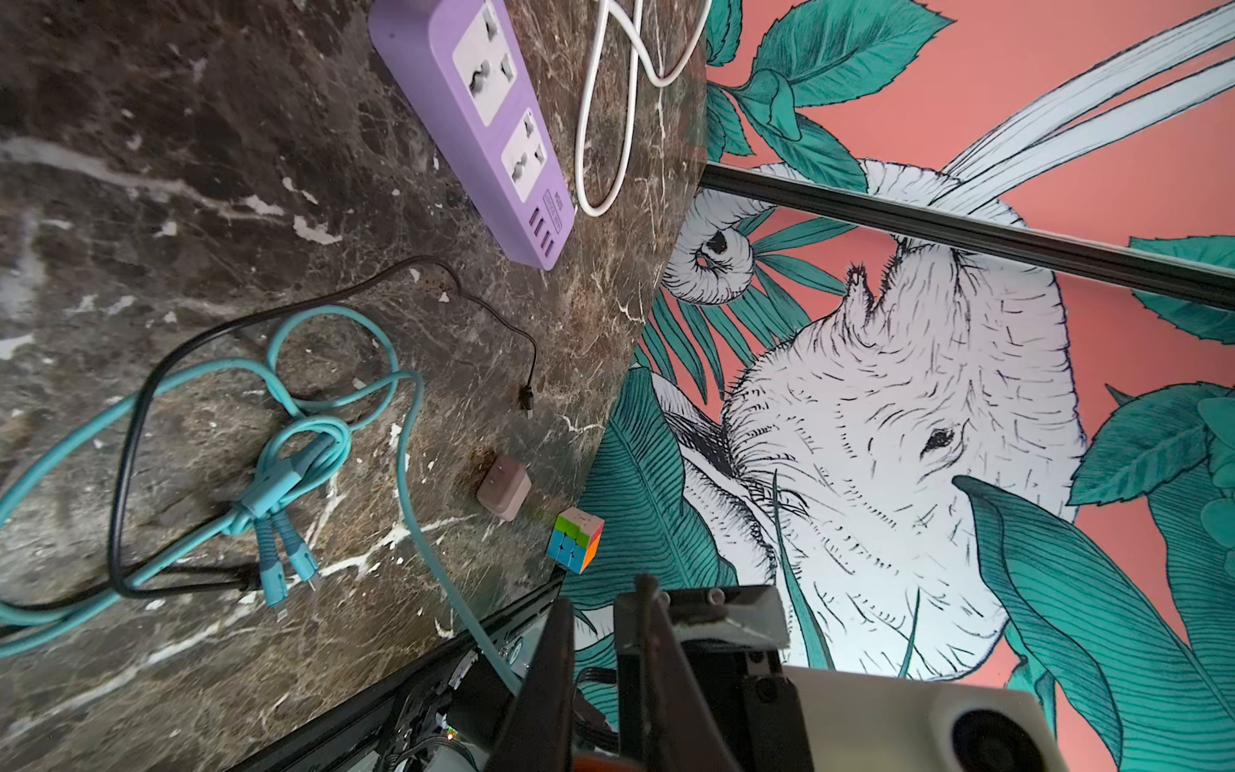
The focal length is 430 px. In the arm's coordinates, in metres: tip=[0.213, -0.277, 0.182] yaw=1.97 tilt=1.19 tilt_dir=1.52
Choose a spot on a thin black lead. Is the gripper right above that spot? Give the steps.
Thin black lead: at (127, 467)
Spot straight below the gripper: (130, 372)
Gap right in the picture ≈ -0.020 m
Gap up in the picture ≈ -0.011 m
Picture right, in the arm's axes = (cos(yaw), sin(yaw)) = (cos(1.97), sin(1.97)) = (-0.389, 0.921)
Picture up, in the arm's axes = (-sin(yaw), cos(yaw)) = (-0.921, -0.389)
Move = gap right × picture right + gap up × picture up = -0.020 × (-0.389, 0.921) + (-0.011) × (-0.921, -0.389) = (0.018, -0.014) m
New position = tip + move = (0.213, -0.277) + (0.018, -0.014) = (0.231, -0.291) m
Distance to move = √(0.018² + (-0.014)²) = 0.023 m
Lined up (within 0.02 m)? 0.023 ≥ 0.02, so no
